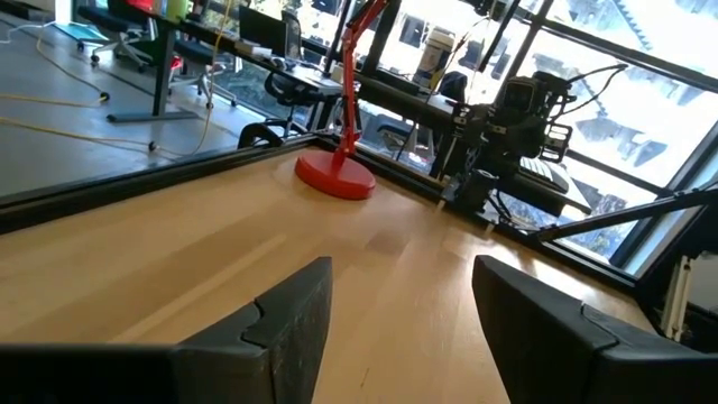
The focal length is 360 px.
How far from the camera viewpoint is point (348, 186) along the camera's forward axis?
24.34 inches

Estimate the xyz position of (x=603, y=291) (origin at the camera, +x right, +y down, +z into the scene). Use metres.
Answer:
(0.448, 0.159, 0.667)

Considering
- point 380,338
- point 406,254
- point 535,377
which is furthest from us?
point 406,254

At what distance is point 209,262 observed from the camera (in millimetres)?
361

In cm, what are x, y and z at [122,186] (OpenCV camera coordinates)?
(-26.2, -2.1, 39.6)

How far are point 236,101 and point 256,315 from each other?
4135 millimetres

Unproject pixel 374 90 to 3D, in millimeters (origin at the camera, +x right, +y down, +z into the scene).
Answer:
(38, -352, 1110)

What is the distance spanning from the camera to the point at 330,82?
7.680 ft

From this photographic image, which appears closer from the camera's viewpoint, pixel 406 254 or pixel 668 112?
pixel 406 254

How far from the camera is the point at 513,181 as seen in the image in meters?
1.014

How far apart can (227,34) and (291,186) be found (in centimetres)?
209.4

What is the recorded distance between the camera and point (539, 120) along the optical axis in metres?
0.533

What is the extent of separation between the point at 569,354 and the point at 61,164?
8.410 ft

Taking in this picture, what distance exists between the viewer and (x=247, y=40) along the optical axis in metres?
2.399

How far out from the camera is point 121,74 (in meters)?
3.643

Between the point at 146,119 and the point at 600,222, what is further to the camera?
the point at 146,119

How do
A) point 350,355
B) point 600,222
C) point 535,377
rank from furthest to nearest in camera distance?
point 600,222 > point 350,355 > point 535,377

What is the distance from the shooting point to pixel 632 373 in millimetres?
49

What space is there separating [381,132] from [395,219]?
2214 mm

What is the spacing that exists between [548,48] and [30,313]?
3527 mm

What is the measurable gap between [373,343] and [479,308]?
0.865ft

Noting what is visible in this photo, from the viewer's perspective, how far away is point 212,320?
301mm
